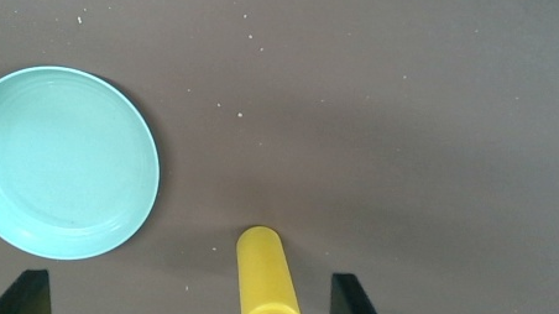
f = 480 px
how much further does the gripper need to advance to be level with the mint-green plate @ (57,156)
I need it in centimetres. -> About 32.1 cm.
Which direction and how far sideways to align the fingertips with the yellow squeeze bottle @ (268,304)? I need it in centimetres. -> Right: 4.5 cm.
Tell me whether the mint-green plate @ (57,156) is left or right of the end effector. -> Left.
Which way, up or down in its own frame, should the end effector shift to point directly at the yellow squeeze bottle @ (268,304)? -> Down.
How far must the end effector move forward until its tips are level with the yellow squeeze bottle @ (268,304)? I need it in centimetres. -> About 19.6 cm.
